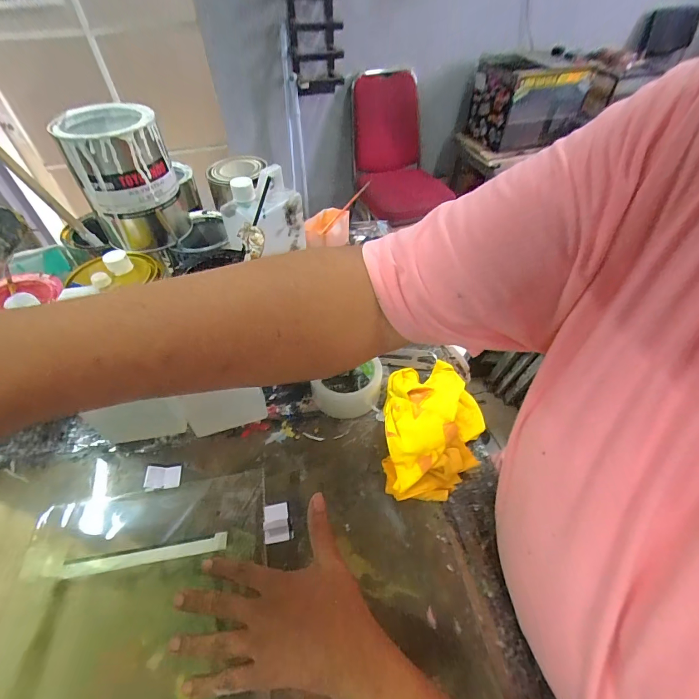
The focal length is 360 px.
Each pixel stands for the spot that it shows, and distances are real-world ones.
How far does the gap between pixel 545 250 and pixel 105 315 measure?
0.756 feet

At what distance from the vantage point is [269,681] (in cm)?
29.9

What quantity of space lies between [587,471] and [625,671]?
0.358 feet

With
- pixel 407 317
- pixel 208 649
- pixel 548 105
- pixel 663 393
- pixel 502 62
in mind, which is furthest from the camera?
pixel 548 105

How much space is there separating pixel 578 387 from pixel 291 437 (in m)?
0.34

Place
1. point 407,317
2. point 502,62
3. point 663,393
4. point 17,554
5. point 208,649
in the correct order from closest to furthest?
point 663,393, point 407,317, point 208,649, point 17,554, point 502,62

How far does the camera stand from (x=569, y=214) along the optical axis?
207 millimetres

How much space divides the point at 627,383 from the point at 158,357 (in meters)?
0.25

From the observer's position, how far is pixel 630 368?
0.21m

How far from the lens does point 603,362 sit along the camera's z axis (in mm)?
223

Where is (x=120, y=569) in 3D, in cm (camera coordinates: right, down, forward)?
(-23.6, 22.7, 37.6)

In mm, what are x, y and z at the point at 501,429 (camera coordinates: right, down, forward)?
(570, 301, 1367)

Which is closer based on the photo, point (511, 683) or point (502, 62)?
point (511, 683)

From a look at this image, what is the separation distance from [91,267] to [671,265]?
0.57m

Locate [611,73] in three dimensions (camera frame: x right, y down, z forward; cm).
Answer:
(127.6, -134.7, 177.4)

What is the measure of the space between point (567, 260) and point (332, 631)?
1.121 feet

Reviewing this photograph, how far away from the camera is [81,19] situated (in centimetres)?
127.6

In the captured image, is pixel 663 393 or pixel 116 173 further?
pixel 116 173

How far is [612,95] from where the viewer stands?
174.8 centimetres

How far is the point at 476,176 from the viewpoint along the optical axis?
6.055 feet

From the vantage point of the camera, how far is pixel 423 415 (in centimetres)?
45.6

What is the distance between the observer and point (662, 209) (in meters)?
0.19
